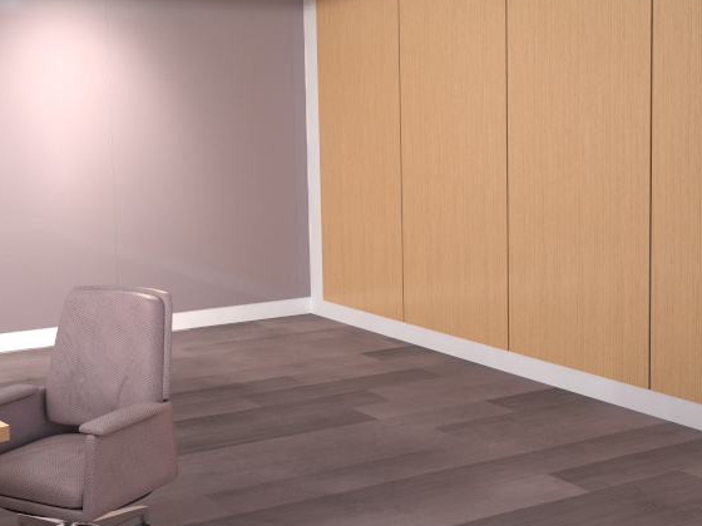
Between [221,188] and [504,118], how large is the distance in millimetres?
2501

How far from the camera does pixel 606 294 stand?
5.86 meters

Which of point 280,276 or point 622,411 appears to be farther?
point 280,276

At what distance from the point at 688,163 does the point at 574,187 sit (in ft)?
2.56

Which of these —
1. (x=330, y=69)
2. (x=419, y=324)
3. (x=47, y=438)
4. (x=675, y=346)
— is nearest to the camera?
(x=47, y=438)

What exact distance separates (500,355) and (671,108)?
6.33 ft

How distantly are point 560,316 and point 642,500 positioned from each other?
5.90 ft

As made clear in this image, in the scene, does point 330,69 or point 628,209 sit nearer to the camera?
point 628,209

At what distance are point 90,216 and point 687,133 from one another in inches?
161

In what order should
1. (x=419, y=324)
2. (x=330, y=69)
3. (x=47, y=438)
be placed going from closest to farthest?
(x=47, y=438)
(x=419, y=324)
(x=330, y=69)

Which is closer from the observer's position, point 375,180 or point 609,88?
point 609,88

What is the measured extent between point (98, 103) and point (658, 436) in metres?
4.31

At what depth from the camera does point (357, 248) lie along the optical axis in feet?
26.0

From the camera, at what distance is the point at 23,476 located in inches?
139

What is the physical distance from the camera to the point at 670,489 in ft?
15.1

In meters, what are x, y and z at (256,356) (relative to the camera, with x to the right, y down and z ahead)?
(-0.61, 0.60, 7.14)

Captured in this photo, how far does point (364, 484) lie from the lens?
4.70 m

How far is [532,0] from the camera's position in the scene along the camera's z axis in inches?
241

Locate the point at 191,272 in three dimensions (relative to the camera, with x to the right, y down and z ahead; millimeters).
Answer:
(-1163, 68, 8041)

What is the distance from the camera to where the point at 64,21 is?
24.1 feet

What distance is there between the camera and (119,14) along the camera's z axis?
7.55 meters

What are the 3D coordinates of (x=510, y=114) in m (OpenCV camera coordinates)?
(0.91, -0.85, 6.37)

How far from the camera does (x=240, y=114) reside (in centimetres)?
811
